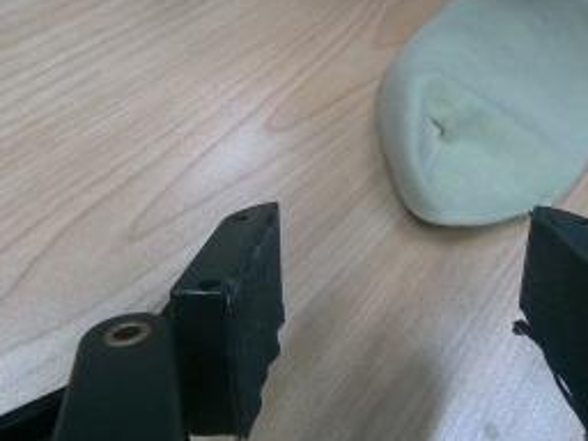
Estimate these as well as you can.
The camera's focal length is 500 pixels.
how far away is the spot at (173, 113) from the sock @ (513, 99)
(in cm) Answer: 11.6 cm
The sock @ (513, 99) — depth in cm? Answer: 17.1 cm
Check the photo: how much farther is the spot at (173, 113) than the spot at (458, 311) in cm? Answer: 2.5 cm
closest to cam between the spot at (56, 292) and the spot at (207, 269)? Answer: The spot at (207, 269)
